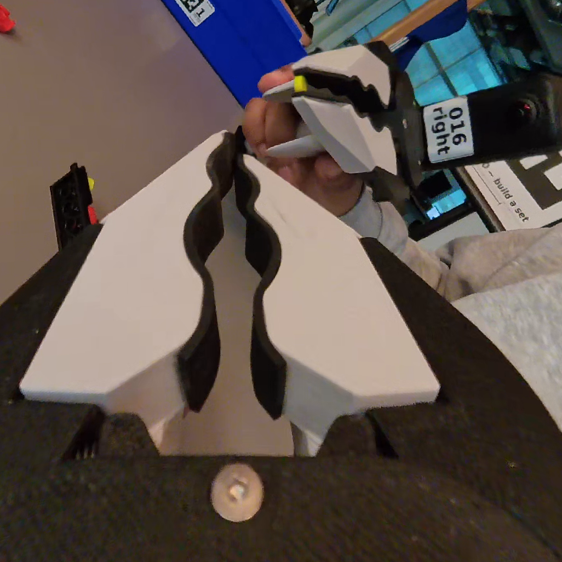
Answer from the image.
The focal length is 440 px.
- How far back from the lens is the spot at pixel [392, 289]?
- 86 millimeters
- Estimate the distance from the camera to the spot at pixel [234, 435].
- 225 millimeters
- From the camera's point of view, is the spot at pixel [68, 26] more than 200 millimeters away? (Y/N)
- Y
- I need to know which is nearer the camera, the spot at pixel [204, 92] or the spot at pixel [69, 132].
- the spot at pixel [69, 132]
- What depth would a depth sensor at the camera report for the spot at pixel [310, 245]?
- 93 millimeters
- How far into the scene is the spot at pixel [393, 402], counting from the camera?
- 70 millimeters
